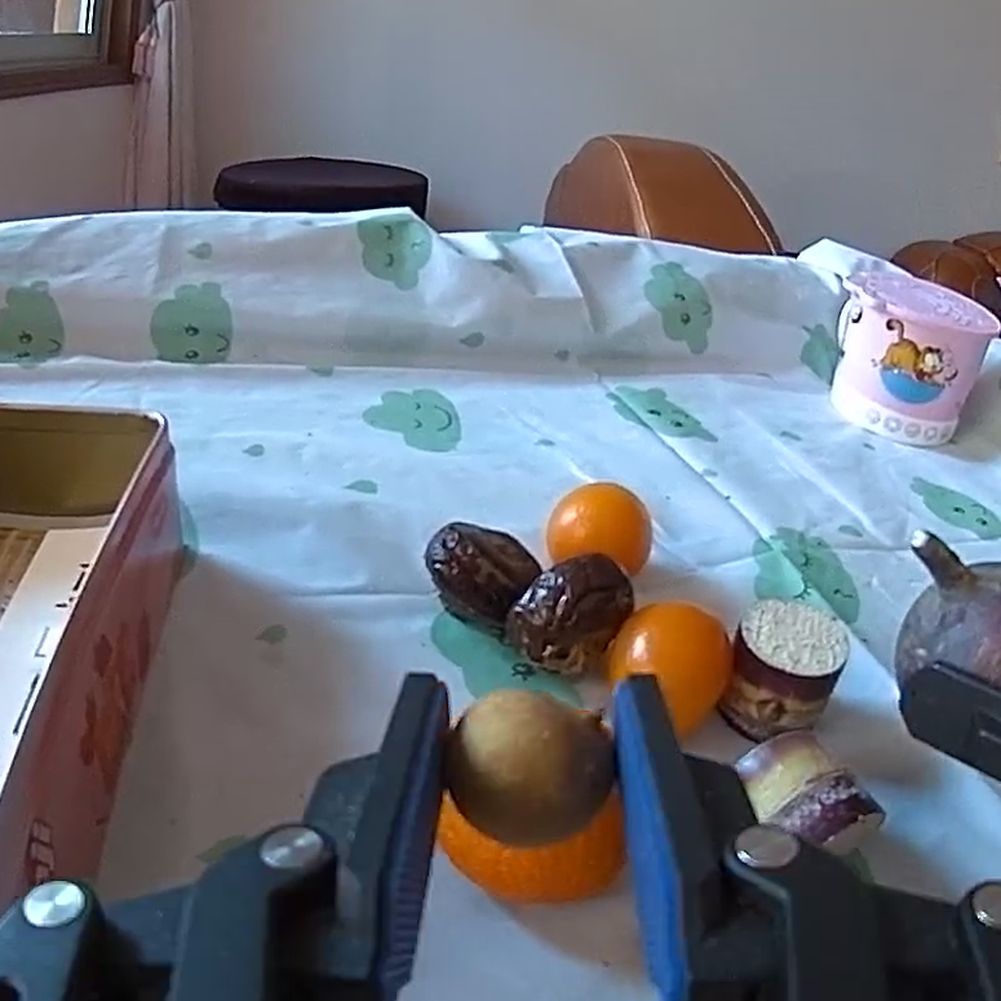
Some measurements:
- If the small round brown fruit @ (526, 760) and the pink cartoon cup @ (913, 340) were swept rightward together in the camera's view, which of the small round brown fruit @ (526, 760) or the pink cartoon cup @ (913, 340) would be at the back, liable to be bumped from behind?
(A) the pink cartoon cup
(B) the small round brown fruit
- B
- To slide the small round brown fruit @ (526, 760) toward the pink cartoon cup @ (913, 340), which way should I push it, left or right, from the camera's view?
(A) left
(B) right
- B
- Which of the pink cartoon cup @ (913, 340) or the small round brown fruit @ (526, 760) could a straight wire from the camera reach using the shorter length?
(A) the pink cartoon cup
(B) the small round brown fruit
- B
